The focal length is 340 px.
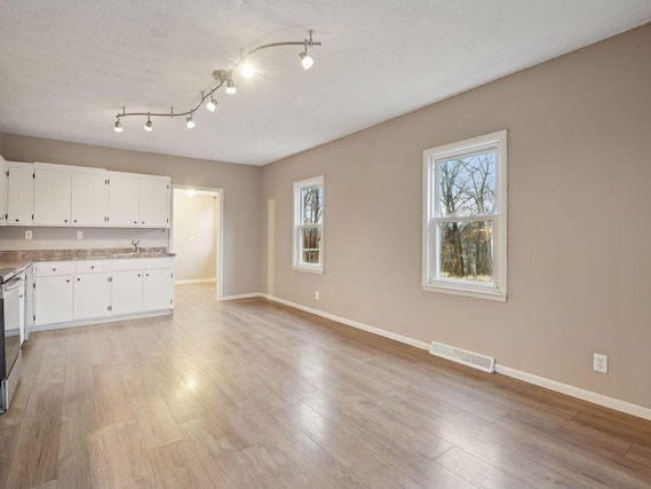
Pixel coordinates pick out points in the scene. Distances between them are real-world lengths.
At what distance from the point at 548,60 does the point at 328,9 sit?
192 cm

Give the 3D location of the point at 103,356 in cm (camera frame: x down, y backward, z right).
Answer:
(117, -347, -233)

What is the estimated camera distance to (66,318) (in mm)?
4456

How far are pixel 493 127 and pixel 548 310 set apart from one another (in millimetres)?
1683

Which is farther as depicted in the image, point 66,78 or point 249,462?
point 66,78

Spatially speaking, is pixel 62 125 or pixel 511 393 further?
pixel 62 125

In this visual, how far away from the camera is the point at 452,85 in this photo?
328 centimetres

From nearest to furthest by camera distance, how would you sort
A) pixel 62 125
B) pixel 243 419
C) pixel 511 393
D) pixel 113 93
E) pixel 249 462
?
pixel 249 462
pixel 243 419
pixel 511 393
pixel 113 93
pixel 62 125

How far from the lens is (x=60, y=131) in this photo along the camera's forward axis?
447 centimetres

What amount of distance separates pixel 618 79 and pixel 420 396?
2745 mm

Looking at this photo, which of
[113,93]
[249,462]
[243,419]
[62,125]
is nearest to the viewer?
[249,462]

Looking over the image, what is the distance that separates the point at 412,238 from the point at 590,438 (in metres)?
2.26

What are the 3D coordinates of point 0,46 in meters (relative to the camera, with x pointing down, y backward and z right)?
(-1.50, -2.49, -2.47)

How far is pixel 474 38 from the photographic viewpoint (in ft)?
8.24

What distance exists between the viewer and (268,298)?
6.73 meters

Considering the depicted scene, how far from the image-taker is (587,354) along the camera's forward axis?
2.69 metres

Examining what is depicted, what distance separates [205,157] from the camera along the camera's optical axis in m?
6.11

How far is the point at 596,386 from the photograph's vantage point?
2.64m

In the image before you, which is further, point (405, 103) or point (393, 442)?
point (405, 103)

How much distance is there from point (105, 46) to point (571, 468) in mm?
4104

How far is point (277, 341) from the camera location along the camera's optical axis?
405 cm

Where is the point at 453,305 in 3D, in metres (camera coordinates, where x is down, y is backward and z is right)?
(0.62, -3.55, 1.30)

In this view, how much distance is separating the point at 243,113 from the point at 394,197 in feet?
6.72
